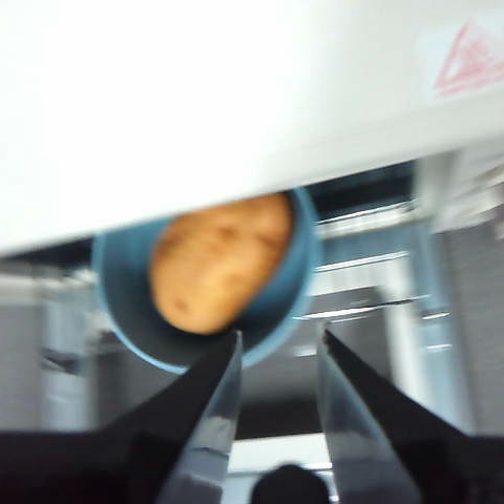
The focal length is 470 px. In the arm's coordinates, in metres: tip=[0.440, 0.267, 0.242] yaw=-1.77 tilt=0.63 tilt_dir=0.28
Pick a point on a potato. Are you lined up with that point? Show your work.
Potato: pixel (218, 261)
Where the gripper would land, going straight down: (379, 340)
Offset right in the image ≈ -0.062 m
Offset up in the image ≈ 0.039 m
Image right, in the arm's axes = (cos(yaw), sin(yaw)) = (cos(-1.77), sin(-1.77)) = (-0.198, -0.980)
Image up, in the arm's axes = (-sin(yaw), cos(yaw)) = (0.980, -0.198)
Move = offset right × image right + offset up × image up = -0.062 × (-0.198, -0.980) + 0.039 × (0.980, -0.198) = (0.050, 0.053) m
Target = tip + move = (0.440, 0.267) + (0.050, 0.053) = (0.490, 0.320) m
Length of the move = √(0.050² + 0.053²) = 0.073 m
Lined up (within 0.02 m)? 0.073 ≥ 0.02, so no
